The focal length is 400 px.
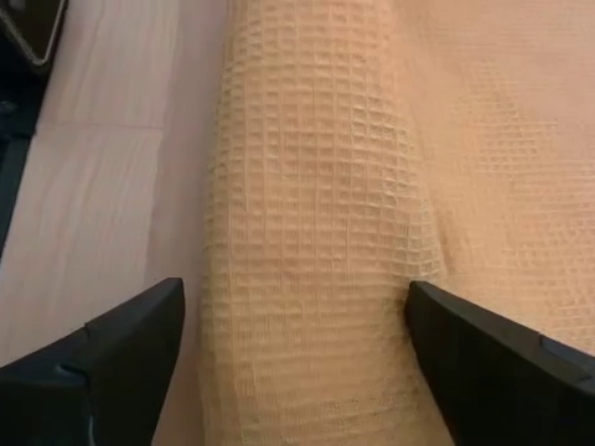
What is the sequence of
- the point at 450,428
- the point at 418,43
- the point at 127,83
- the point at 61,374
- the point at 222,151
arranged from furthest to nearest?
1. the point at 418,43
2. the point at 127,83
3. the point at 222,151
4. the point at 450,428
5. the point at 61,374

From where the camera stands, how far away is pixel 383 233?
0.109m

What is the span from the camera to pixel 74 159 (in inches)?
5.26

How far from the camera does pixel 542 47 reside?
0.635ft

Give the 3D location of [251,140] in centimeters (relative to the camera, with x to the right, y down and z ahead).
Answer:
(-1.3, -2.2, 10.8)

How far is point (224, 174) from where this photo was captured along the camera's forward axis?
0.348 feet

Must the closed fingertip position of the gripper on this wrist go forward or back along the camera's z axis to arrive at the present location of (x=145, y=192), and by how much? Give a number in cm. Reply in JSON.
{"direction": "forward", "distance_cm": 2.5}

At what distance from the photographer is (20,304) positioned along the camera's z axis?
11.4 cm

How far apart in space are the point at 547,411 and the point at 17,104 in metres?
0.171

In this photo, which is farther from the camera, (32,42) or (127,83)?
(127,83)

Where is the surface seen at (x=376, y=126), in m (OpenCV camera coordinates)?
(0.022, -0.027, 0.116)

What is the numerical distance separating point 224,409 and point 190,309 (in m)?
0.040

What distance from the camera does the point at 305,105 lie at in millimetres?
112

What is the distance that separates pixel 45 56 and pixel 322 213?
0.114 meters

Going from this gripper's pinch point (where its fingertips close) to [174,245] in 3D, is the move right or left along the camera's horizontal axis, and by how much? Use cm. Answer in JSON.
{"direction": "left", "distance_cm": 4.2}

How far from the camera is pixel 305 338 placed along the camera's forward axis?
0.096 metres

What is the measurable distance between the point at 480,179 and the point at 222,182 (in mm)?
105

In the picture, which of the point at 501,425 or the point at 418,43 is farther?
the point at 418,43

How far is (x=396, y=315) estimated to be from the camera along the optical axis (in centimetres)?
10.5

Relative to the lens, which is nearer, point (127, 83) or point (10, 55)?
point (10, 55)

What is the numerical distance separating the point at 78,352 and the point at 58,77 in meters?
0.126

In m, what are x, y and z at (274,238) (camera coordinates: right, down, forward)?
(-0.006, 0.004, 0.101)

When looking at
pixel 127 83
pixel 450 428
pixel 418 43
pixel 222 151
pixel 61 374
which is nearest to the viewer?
pixel 61 374

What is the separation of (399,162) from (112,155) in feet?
0.318

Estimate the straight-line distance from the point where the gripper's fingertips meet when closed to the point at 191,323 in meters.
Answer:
0.038

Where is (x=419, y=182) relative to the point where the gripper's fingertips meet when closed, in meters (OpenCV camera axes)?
(0.034, -0.031, 0.010)

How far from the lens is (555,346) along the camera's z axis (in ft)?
0.242
